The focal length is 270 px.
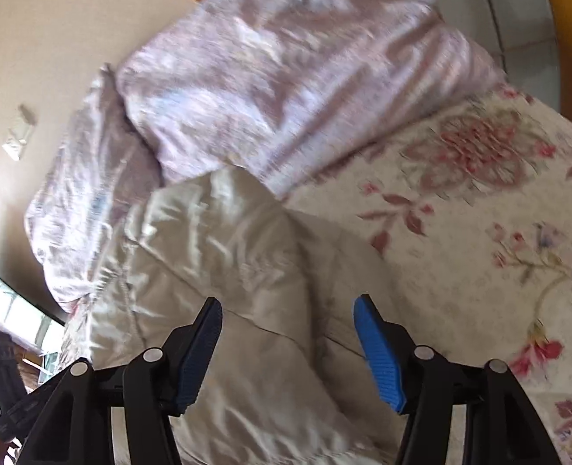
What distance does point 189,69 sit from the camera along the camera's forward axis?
323 mm

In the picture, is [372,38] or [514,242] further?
[372,38]

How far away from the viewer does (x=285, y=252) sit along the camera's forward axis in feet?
0.583

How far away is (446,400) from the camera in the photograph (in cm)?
5.2

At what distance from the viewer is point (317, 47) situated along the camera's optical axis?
0.277 m

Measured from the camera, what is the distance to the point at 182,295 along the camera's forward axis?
0.171m

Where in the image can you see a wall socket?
(20, 141)

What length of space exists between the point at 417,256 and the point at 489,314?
3.24 inches

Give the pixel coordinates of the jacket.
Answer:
(223,298)

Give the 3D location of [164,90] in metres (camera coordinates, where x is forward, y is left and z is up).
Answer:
(0.337, 0.184, 0.214)

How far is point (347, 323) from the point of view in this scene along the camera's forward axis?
162 millimetres

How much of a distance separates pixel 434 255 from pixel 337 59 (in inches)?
10.33

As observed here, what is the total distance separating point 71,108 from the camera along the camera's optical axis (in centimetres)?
43.7

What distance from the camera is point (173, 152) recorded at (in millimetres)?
391

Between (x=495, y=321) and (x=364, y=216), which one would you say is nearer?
(x=495, y=321)

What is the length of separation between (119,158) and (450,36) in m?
0.574

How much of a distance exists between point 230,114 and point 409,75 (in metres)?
0.245

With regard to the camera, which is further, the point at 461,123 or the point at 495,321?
the point at 461,123

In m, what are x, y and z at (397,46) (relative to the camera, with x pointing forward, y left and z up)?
(0.263, -0.143, 0.239)
